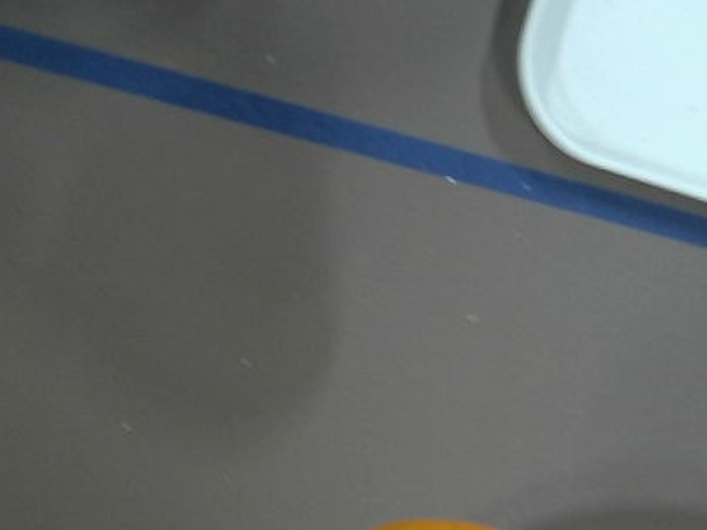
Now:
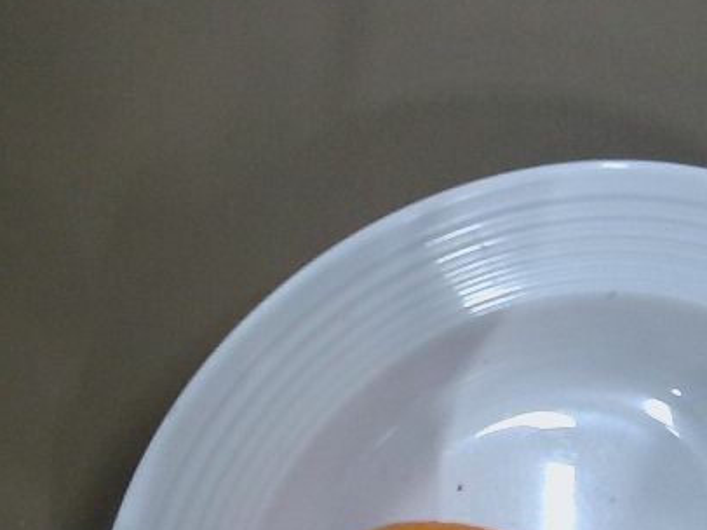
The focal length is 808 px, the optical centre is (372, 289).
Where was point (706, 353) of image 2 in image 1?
out of view
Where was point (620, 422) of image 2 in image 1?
out of view
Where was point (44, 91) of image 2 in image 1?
[349, 502]
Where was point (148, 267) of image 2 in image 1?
out of view
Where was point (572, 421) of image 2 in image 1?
out of view
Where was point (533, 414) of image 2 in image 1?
out of view
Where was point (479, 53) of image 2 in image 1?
[647, 487]
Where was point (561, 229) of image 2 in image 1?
out of view
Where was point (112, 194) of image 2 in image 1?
out of view
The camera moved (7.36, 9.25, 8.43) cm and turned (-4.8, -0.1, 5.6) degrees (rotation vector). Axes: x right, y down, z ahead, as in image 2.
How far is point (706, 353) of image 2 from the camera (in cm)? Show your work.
Same point in image 1: out of view, so can't triangulate
Depth ≈ 19.1 cm
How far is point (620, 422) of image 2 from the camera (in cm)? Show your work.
Same point in image 1: out of view, so can't triangulate
Depth ≈ 20.4 cm
